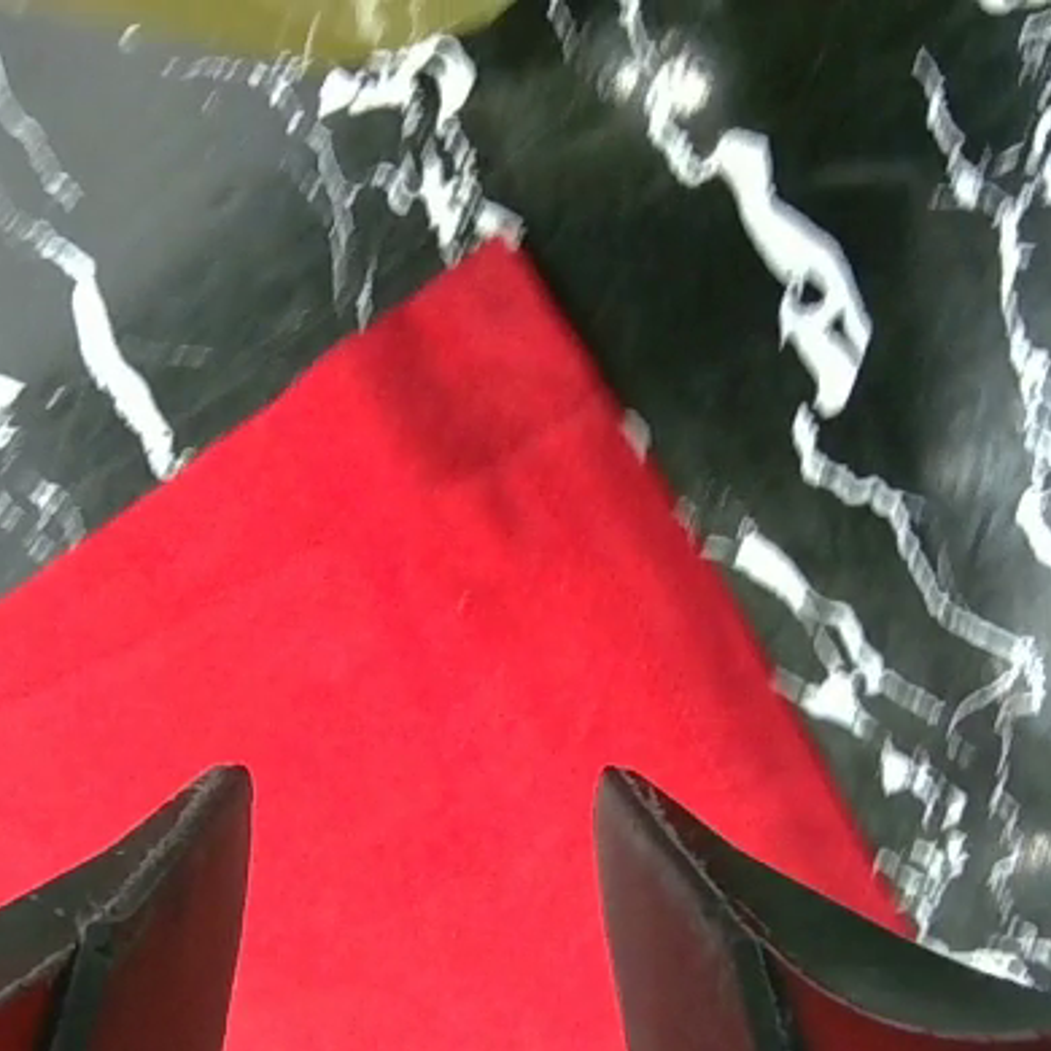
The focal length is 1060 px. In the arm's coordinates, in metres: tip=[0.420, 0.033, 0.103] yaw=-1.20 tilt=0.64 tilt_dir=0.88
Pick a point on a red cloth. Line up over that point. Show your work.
Red cloth: at (424, 599)
Going straight down, the gripper lands at: (569, 618)
Error right in the image ≈ -0.034 m
Error up in the image ≈ 0.001 m
Image right, in the arm's axes = (cos(yaw), sin(yaw)) = (cos(-1.20), sin(-1.20)) = (0.362, -0.932)
Image up, in the arm's axes = (-sin(yaw), cos(yaw)) = (0.932, 0.362)
Move = error right · image right + error up · image up = -0.034 · (0.362, -0.932) + 0.001 · (0.932, 0.362) = (-0.011, 0.032) m
Target = tip + move = (0.420, 0.033) + (-0.011, 0.032) = (0.409, 0.065) m
Distance to move = √((-0.011)² + 0.032²) = 0.034 m
Lined up to begin with (within 0.02 m)? 0.034 ≥ 0.02, so no
